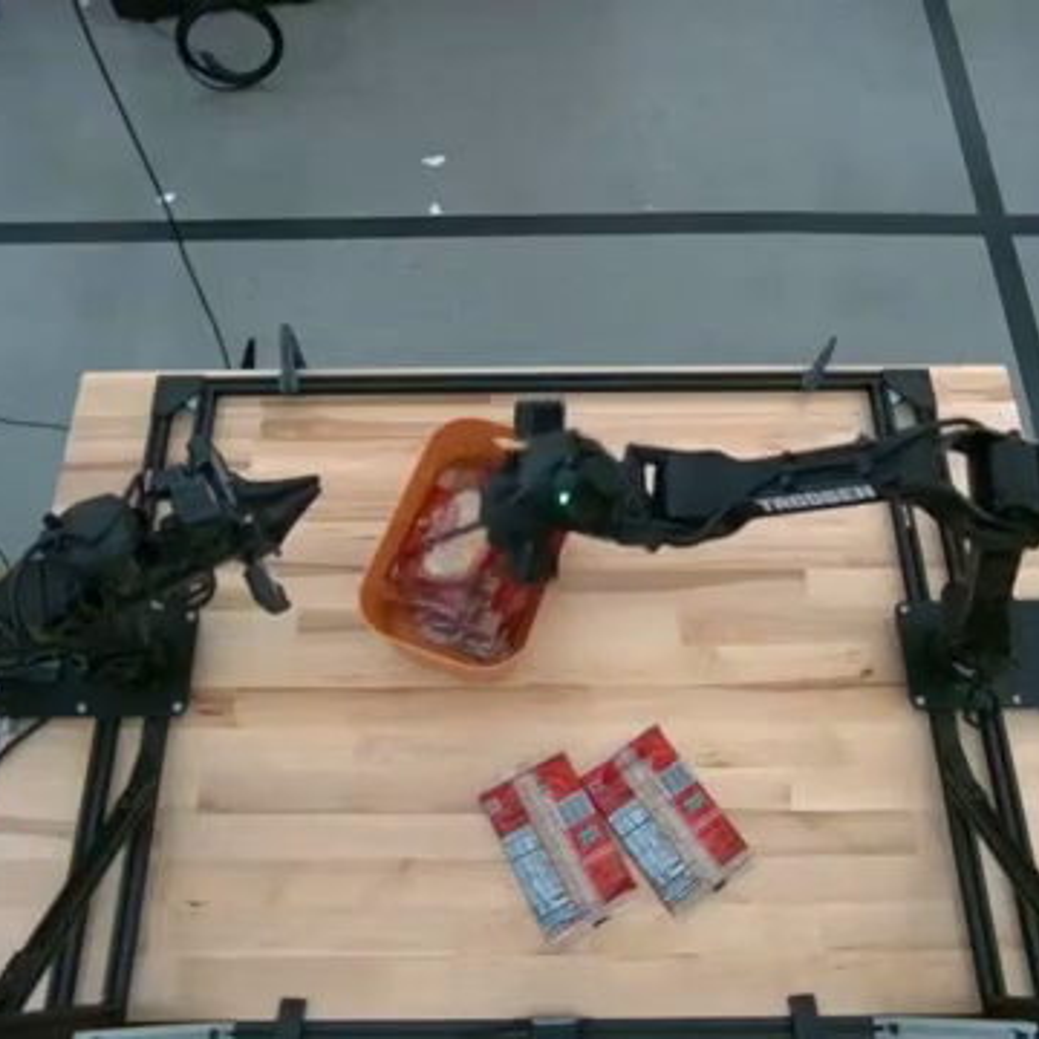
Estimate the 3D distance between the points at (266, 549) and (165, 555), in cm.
8.7
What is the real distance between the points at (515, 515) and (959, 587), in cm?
45.1
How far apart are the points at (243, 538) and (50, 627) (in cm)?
18.6
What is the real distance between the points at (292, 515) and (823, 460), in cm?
47.9
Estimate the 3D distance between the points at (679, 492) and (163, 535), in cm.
46.3
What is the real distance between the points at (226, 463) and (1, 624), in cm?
24.5
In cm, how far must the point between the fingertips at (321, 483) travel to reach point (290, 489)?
3.0
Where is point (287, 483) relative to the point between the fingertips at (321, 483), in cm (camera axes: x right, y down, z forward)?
-3.0, 0.0, -1.0
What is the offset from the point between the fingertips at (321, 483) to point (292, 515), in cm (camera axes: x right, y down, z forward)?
-2.5, 3.0, -0.9
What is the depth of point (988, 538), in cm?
70.1
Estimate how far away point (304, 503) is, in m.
0.865
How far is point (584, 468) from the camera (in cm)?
74.8
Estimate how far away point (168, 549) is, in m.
0.826
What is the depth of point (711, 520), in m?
0.760
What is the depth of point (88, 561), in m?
0.751
